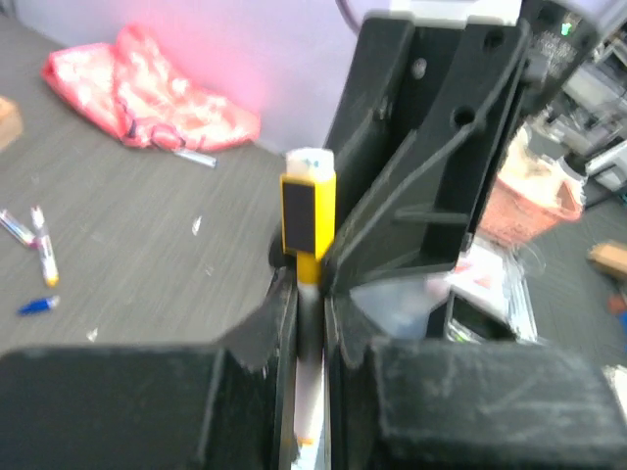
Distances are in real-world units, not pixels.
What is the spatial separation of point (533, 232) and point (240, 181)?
0.725m

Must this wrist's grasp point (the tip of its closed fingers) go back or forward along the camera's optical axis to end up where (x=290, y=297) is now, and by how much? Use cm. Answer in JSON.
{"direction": "back", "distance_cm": 3.3}

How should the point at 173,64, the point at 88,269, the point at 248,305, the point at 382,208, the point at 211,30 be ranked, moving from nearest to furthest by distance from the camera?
1. the point at 382,208
2. the point at 88,269
3. the point at 248,305
4. the point at 211,30
5. the point at 173,64

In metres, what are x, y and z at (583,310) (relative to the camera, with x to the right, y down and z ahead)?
(1.842, 0.511, 2.594)

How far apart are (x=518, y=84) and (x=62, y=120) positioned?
29.22 inches

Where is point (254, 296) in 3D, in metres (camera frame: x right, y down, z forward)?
(-0.097, 0.097, 0.621)

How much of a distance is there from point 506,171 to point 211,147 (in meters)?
0.667

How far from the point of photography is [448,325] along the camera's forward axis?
65.0cm

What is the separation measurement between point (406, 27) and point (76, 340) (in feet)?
1.673

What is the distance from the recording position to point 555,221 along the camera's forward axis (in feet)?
2.986

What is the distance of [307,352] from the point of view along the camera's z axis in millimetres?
129

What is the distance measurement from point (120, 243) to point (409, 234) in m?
0.538

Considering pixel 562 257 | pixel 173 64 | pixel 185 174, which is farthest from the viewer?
pixel 562 257

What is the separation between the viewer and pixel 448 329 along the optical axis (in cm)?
64.5

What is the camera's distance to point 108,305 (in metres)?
0.515

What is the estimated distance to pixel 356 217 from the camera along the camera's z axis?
0.128 metres

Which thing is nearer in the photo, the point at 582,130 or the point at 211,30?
the point at 211,30

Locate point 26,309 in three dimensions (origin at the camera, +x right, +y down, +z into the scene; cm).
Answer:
(-35.1, 9.0, 46.3)

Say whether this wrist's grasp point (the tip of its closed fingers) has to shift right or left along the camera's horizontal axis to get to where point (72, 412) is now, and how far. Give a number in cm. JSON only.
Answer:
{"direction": "left", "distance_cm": 1.8}

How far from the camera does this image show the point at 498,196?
2.897 feet

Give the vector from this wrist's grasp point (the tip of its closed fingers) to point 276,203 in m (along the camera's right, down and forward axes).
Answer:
(-0.072, -0.083, 0.617)

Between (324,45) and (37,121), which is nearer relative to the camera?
(37,121)

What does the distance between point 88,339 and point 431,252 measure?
1.569ft

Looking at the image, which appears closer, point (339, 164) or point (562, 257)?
point (339, 164)

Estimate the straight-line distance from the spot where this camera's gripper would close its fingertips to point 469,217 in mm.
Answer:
71

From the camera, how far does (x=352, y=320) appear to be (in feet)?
0.312

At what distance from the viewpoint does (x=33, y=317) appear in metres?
0.470
